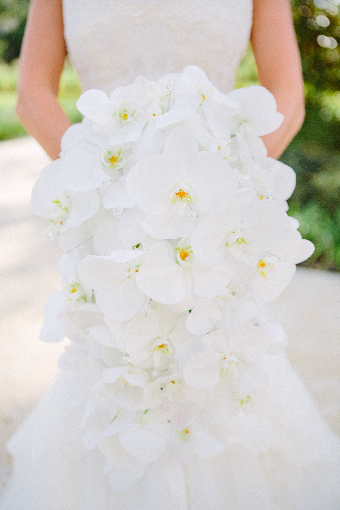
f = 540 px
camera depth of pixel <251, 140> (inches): 23.9
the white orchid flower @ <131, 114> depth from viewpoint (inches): 22.1
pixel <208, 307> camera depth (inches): 20.9
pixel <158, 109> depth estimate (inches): 21.7
